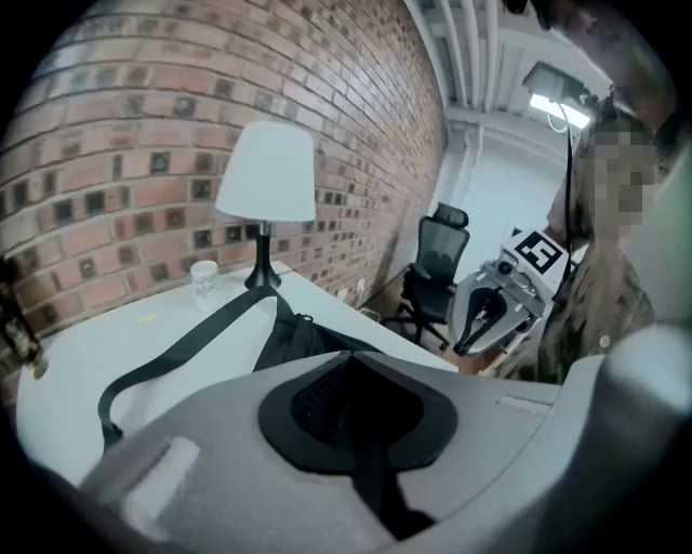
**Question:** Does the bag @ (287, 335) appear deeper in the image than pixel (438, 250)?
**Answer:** No.

